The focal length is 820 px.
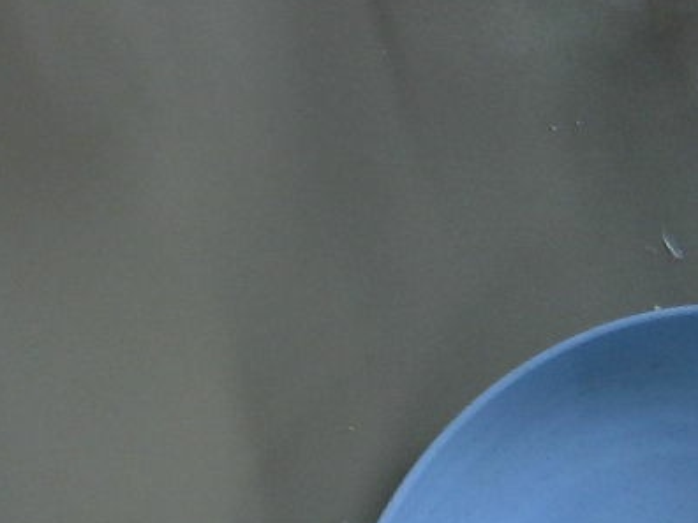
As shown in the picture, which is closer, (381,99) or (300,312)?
(300,312)

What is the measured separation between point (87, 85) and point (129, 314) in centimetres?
6.9

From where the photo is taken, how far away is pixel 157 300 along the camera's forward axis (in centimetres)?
22.6

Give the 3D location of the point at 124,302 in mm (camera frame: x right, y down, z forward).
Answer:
(-63, 11, 225)

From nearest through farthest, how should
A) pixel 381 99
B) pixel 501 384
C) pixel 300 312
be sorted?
pixel 501 384, pixel 300 312, pixel 381 99

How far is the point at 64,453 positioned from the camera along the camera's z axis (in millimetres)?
212

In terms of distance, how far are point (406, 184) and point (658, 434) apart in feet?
0.335

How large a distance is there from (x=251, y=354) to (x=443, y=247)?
2.58 inches

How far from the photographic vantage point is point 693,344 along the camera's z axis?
0.233 meters

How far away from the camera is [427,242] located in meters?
0.245

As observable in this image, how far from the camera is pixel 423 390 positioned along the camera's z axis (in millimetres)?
234

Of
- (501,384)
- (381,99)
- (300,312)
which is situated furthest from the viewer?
(381,99)

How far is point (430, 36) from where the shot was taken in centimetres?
26.1

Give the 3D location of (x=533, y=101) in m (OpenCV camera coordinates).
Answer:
(0.057, -0.049, 0.262)

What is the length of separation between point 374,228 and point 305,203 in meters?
0.021

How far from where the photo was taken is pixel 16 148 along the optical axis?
229 mm

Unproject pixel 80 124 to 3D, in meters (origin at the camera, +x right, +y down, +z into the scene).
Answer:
(-0.077, -0.040, 0.234)

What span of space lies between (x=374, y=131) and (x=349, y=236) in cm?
3.4

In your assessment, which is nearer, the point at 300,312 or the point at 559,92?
the point at 300,312

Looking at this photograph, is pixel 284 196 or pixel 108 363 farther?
pixel 284 196

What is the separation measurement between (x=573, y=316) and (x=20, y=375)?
160 millimetres

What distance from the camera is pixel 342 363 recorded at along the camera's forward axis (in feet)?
0.760

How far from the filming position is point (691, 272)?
258mm
